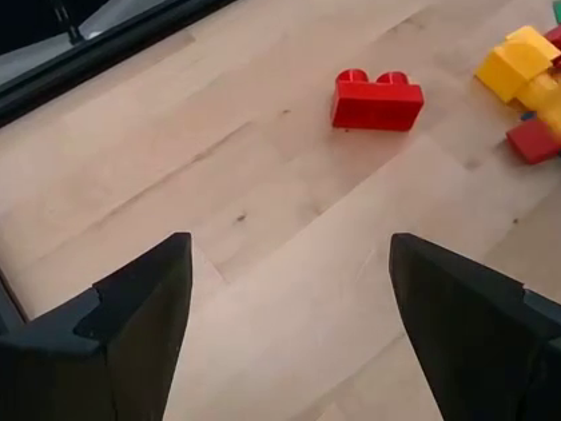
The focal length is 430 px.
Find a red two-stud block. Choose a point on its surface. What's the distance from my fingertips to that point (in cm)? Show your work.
Where the fingertips would meet: at (292, 260), depth ≈ 11.0 cm
Red two-stud block: at (376, 99), depth ≈ 32.1 cm
Ahead = object depth - fingertip depth = 32.1 - 11.0 = 21.1 cm
Right of the fingertips ≈ 8.2 cm
Down from the fingertips ≈ -8.2 cm
Straight-line distance = √(ahead² + right² + down²) = √(21.1² + 8.2² + (-8.2)²) = 24.1 cm
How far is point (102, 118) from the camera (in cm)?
34.7
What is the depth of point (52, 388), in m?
0.046
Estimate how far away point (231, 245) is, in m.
0.303
